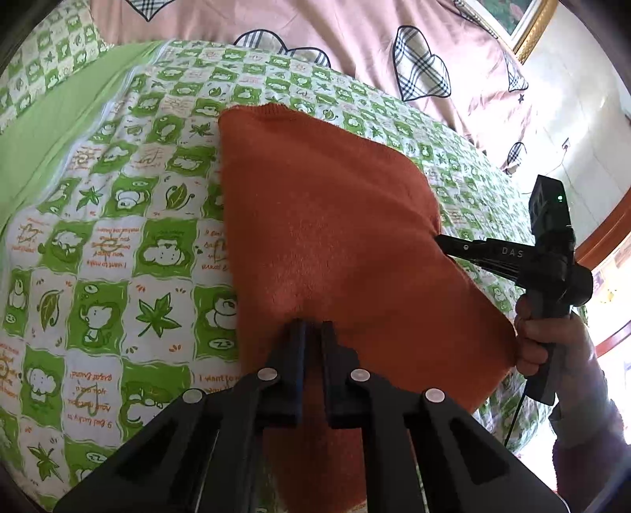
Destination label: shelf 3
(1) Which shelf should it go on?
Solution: Shelf 3
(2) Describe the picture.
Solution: An orange knit garment lies on a bed with a green and white patterned sheet, with black gripper fingers in front and a hand holding another black device at the right.
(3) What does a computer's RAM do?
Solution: It temporarily holds the data and programs the computer is using.
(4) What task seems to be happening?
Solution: Folding a garment
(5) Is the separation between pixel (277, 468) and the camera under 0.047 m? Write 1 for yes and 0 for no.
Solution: 0
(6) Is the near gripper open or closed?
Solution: It is nearly closed, with its fingertips close together.
